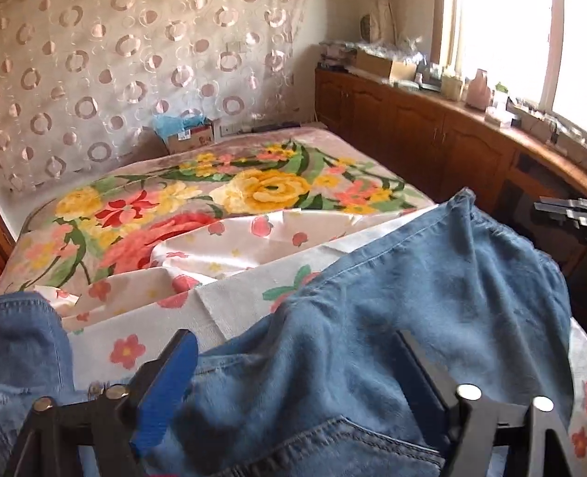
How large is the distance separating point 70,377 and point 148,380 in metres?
0.181

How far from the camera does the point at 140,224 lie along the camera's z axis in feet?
2.561

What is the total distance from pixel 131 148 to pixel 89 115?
1.200 ft

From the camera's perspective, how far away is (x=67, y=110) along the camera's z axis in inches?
45.89

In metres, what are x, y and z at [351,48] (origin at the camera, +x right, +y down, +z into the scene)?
(0.368, -1.221, 1.512)

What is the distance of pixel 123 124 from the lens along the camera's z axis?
142.5cm

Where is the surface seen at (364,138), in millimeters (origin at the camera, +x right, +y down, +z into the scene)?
(439, -626, 1679)

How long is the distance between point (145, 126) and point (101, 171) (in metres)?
0.400

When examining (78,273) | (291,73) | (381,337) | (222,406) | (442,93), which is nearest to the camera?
(222,406)

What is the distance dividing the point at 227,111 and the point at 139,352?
70.47 inches

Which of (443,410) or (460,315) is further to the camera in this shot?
(460,315)

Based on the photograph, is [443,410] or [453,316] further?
[453,316]

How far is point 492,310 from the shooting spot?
228mm

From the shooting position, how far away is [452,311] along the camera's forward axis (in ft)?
0.757

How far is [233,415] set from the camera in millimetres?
150

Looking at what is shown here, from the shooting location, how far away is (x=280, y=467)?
123 mm

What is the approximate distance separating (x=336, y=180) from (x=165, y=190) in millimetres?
602

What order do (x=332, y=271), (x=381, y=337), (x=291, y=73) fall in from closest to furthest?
1. (x=381, y=337)
2. (x=332, y=271)
3. (x=291, y=73)

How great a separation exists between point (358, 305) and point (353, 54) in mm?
1824

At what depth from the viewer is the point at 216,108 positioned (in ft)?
5.475

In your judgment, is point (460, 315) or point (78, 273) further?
point (78, 273)

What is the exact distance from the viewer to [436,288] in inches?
9.75

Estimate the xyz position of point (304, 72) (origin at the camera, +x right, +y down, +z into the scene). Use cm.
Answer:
(7.8, -117.9, 178.2)
